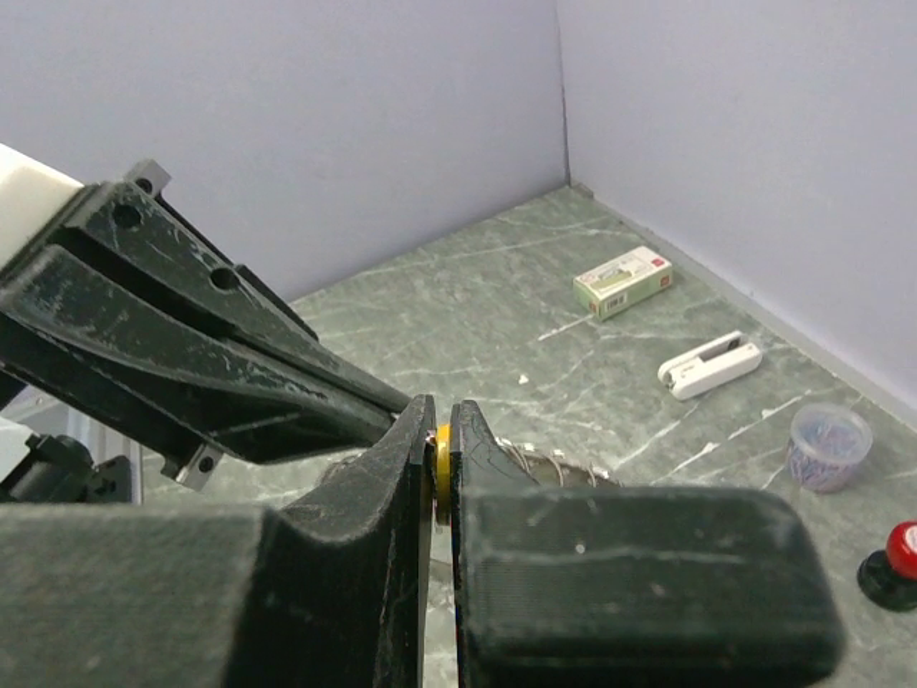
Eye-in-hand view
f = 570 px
What is the position of the white clip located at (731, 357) expressed in the camera frame? Axes: x right, y down, z forward. Answer in inches.
10.7, 0.7, 22.9
